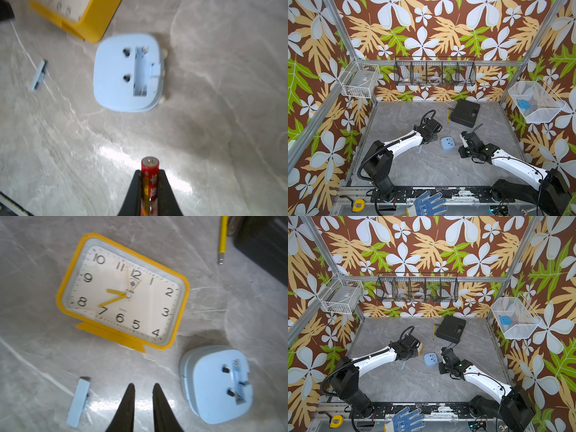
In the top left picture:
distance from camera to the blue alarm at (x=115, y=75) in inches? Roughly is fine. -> 6 inches
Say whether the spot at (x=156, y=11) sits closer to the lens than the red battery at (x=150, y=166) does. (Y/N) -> N
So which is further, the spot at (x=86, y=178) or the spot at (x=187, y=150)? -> The spot at (x=86, y=178)
